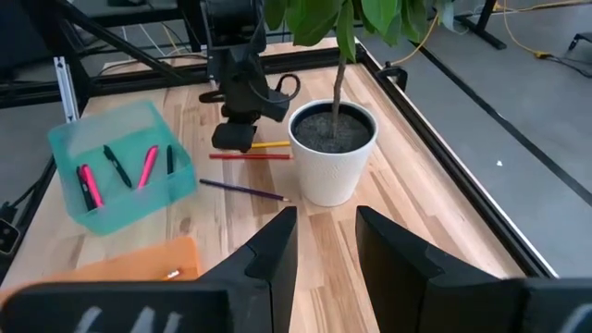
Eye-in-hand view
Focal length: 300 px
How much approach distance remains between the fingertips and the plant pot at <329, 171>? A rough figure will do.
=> around 30 cm
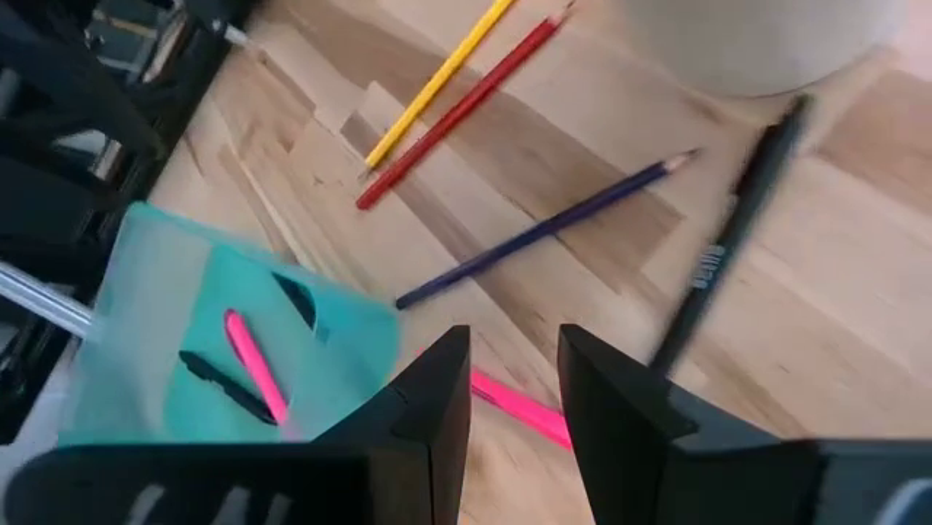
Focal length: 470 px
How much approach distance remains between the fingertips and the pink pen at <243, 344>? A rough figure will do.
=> around 20 cm
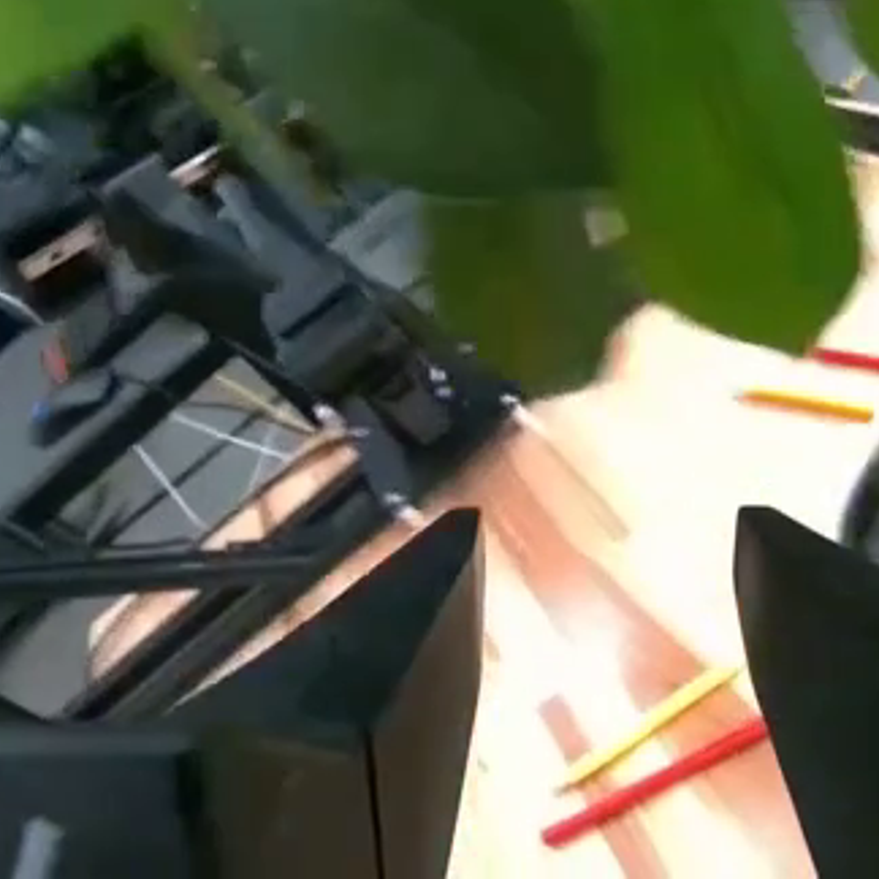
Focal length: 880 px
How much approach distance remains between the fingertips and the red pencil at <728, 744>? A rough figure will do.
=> around 21 cm
